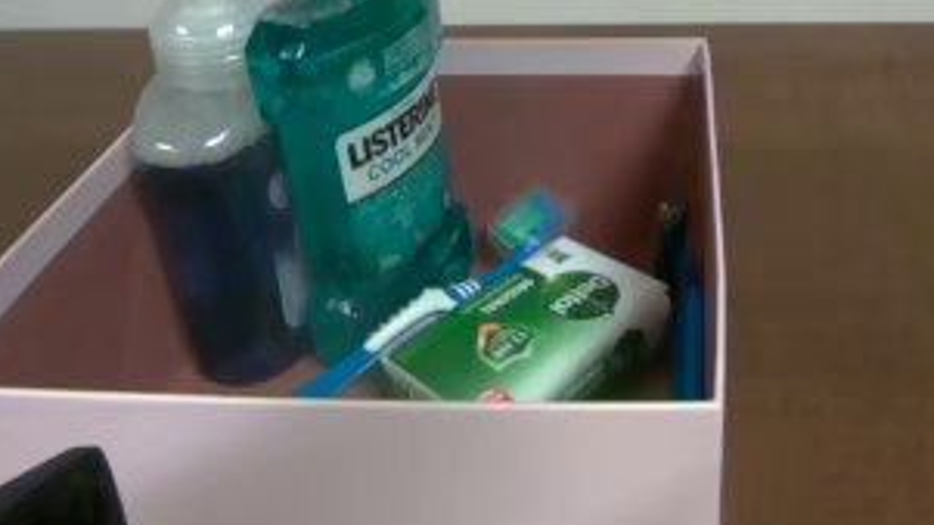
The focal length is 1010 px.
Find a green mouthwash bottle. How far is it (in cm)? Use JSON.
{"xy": [358, 119], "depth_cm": 31.3}
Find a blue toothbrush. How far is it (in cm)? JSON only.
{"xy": [435, 299], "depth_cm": 35.1}
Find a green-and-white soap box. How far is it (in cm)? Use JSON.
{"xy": [529, 324], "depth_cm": 33.7}
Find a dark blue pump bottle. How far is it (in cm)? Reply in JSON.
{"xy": [206, 203], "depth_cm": 31.7}
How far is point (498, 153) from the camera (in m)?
0.41
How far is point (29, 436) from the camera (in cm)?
22.9
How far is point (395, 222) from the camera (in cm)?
33.9
